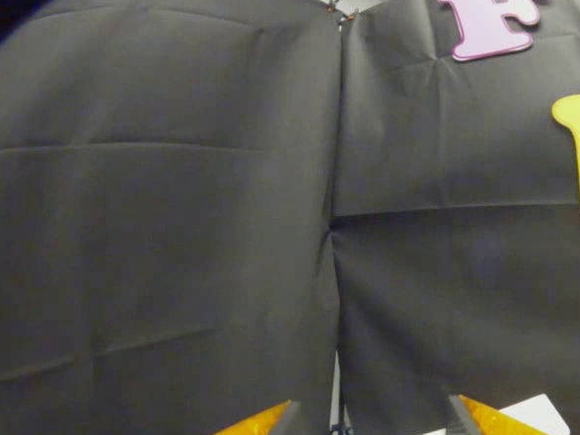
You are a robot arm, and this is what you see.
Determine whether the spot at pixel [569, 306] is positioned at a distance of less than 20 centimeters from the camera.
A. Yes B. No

B.

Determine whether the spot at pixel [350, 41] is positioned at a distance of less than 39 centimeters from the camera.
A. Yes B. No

B.

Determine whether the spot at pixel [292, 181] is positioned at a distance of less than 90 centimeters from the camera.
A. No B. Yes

B.

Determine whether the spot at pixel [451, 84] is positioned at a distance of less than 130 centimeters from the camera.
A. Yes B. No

A.

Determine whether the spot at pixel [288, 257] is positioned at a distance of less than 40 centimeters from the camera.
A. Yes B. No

B.

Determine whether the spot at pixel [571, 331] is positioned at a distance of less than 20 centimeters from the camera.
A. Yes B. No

B.

